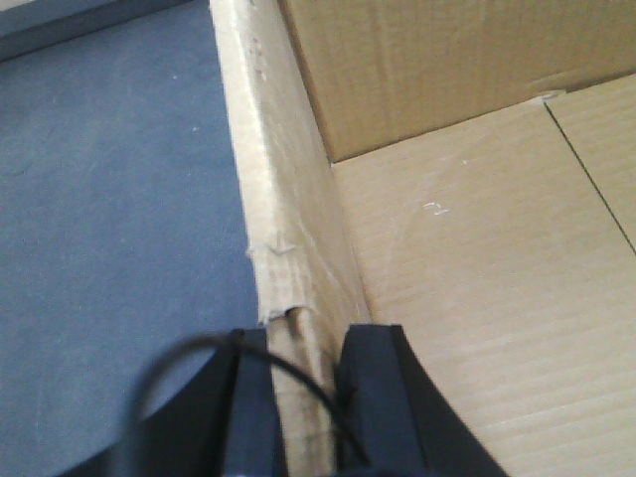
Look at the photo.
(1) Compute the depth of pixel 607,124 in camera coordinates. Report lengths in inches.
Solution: About 12.3 inches.
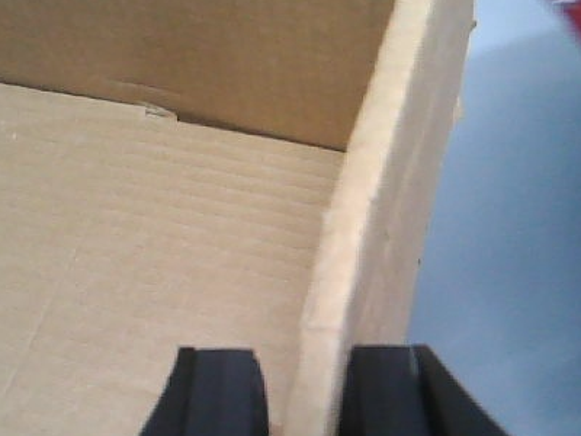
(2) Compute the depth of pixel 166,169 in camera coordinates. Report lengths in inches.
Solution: About 13.0 inches.
